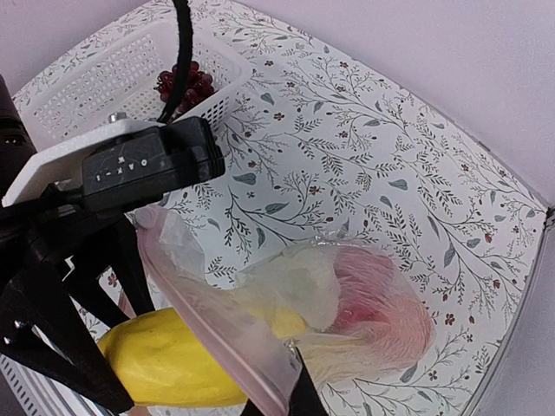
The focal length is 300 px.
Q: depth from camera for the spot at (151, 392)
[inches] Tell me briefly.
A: Looks like 4.0 inches.
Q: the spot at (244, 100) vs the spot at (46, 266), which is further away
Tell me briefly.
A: The spot at (244, 100) is the farther one.
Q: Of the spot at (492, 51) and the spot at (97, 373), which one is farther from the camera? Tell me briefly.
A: My answer is the spot at (492, 51).
